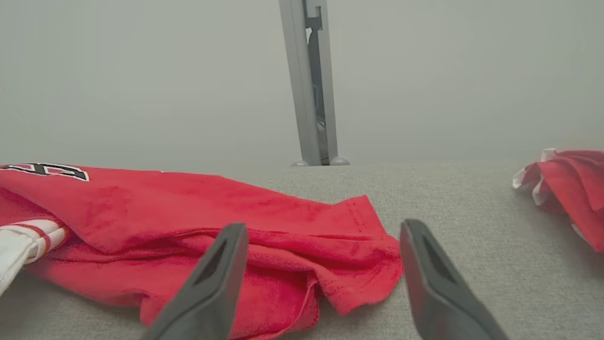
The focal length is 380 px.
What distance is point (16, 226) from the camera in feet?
0.816

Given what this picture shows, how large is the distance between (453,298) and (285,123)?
0.640 metres

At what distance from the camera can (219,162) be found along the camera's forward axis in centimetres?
75.0

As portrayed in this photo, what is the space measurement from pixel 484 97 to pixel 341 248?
51.0 centimetres

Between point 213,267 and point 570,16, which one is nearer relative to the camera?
point 213,267

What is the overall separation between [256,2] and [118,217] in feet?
1.551

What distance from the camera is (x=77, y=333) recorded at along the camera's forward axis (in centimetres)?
22.1

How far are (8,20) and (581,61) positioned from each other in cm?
94.6

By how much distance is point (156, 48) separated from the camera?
2.202 feet

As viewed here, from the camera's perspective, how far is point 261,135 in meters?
0.717

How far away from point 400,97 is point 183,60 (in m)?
0.376

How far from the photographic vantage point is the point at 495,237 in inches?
10.12

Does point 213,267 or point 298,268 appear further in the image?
point 298,268

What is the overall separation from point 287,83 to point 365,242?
18.72 inches

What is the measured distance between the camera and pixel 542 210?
0.923ft

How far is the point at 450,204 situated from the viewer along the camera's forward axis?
0.306 m

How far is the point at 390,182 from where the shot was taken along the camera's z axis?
0.357 m

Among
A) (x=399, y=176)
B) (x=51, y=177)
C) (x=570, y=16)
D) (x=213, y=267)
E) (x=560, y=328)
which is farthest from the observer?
(x=570, y=16)

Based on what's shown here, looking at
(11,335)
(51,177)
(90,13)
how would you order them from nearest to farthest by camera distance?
1. (11,335)
2. (51,177)
3. (90,13)

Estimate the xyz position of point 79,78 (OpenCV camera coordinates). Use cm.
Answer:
(-40.1, -16.5, 71.3)

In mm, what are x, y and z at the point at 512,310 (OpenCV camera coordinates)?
(115, 77, 198)

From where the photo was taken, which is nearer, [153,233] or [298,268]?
[298,268]

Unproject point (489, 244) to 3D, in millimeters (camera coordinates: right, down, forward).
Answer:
(128, 51, 251)
